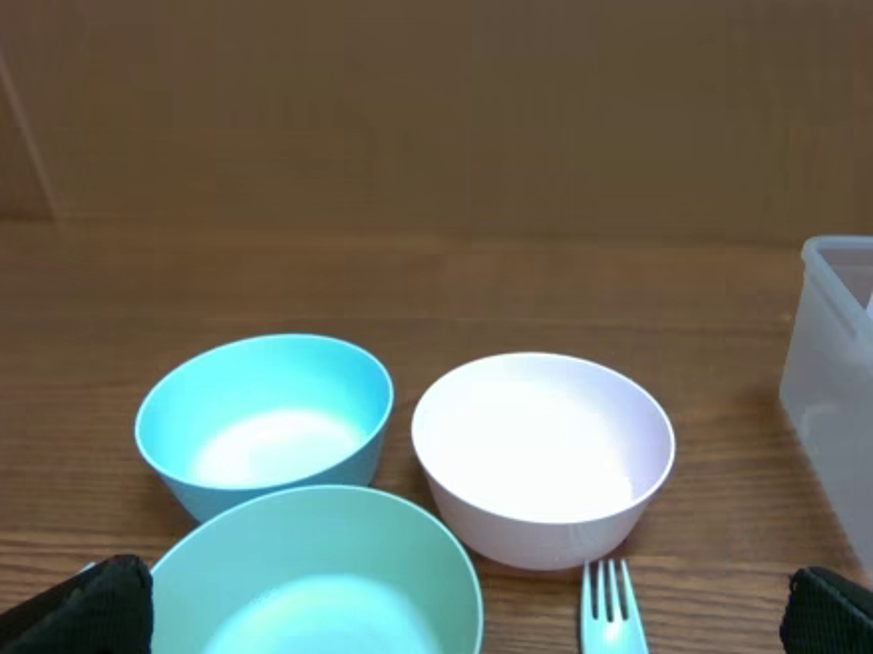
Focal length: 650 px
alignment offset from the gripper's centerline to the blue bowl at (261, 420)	left 12 centimeters, down 12 centimeters
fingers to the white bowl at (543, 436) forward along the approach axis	22 centimeters
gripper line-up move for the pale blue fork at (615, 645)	right 5 centimeters, down 13 centimeters
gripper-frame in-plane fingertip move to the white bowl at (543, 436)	right 4 centimeters, down 12 centimeters
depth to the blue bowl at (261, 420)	36 centimeters
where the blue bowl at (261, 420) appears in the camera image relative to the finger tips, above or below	above
